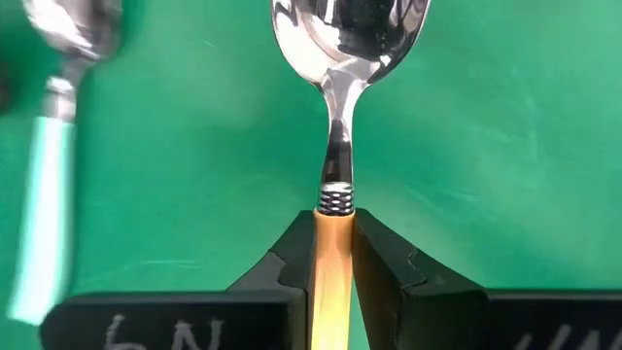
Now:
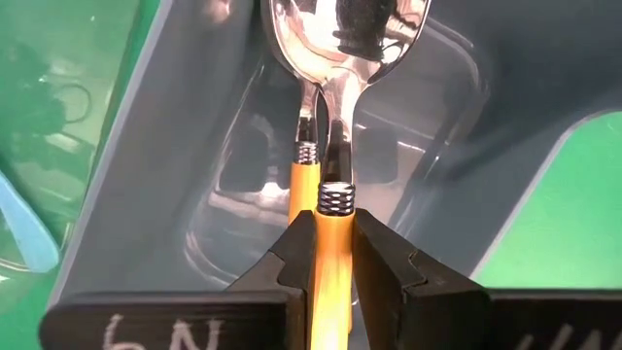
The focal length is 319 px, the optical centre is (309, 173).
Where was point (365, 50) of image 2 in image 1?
moved
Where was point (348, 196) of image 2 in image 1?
moved
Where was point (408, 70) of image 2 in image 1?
out of view
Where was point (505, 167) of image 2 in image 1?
out of view
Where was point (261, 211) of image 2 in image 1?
out of view
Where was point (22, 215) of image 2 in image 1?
out of view
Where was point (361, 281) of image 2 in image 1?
on the gripper
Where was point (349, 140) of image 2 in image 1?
moved
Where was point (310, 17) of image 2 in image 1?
moved
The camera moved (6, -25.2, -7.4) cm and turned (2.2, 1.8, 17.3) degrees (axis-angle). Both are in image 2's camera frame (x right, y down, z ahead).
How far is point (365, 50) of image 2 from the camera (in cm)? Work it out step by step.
Same point in image 1: it moved, so can't triangulate
Depth by eye: about 8.8 cm
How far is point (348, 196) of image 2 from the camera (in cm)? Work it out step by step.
Same point in image 1: it moved, so can't triangulate
Depth by eye: about 9.5 cm
